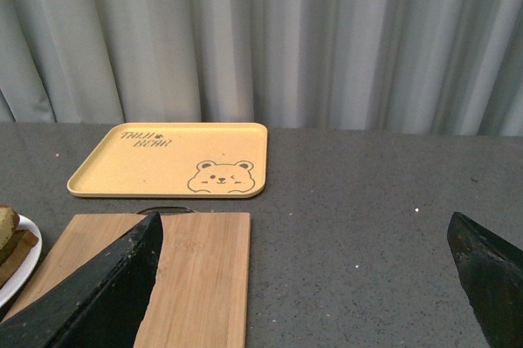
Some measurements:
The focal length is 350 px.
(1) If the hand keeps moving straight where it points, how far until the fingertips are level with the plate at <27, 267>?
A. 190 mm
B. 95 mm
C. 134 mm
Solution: A. 190 mm
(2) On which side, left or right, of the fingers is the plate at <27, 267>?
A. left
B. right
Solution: A. left
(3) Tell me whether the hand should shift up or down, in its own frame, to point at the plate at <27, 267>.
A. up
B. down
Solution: B. down
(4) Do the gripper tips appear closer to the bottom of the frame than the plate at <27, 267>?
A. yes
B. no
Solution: B. no
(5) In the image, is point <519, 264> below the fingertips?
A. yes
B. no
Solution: A. yes
